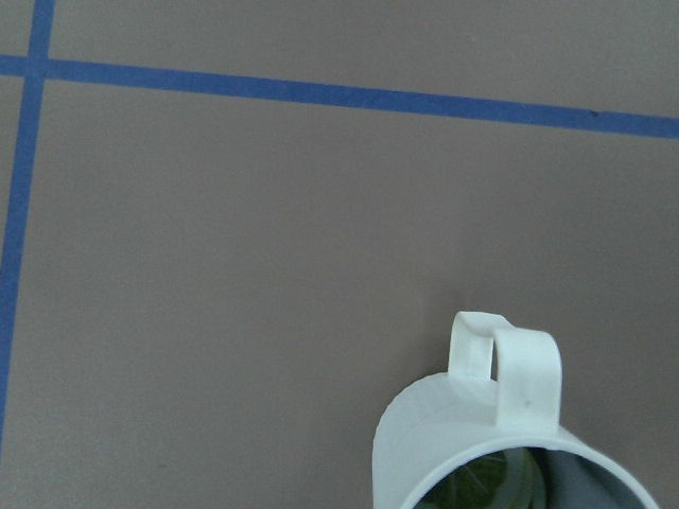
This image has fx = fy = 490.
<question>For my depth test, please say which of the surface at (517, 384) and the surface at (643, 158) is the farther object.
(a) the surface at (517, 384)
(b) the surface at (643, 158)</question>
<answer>(b) the surface at (643, 158)</answer>
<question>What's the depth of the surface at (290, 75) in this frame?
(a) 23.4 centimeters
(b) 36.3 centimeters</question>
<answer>(a) 23.4 centimeters</answer>
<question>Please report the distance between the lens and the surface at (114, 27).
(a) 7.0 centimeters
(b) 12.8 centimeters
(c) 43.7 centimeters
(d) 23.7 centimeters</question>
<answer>(d) 23.7 centimeters</answer>
